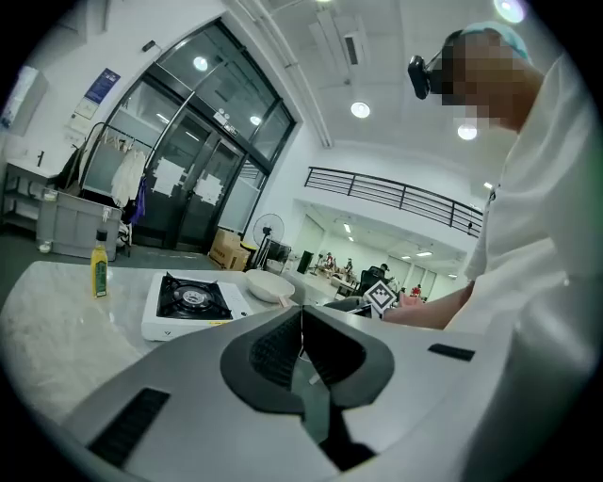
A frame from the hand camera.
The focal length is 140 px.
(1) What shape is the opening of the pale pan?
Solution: Round
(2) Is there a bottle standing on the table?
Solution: Yes, a bottle is standing on the left part of the table.
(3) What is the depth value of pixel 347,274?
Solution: 19.4 feet.
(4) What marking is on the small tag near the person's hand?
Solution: A black and white square pattern
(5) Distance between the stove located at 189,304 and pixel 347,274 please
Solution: 20.4 feet.
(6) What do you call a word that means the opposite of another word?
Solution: A word that means the opposite of another is called an antonym.
